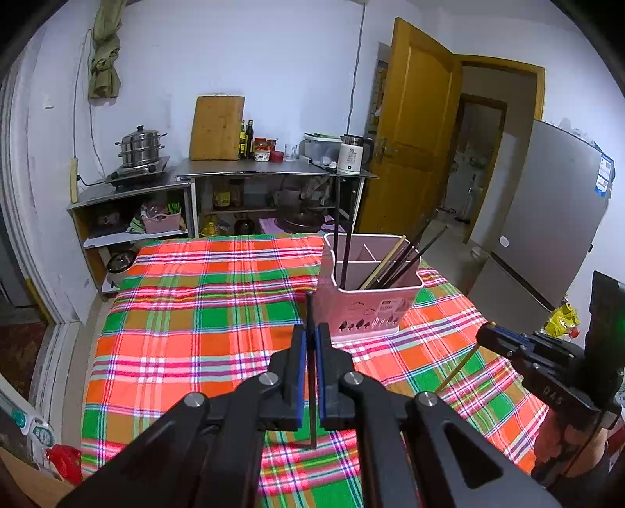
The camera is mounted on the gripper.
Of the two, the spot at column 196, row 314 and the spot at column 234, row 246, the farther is the spot at column 234, row 246.
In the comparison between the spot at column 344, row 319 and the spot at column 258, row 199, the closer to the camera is the spot at column 344, row 319.
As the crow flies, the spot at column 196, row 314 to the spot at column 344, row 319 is 24 cm.
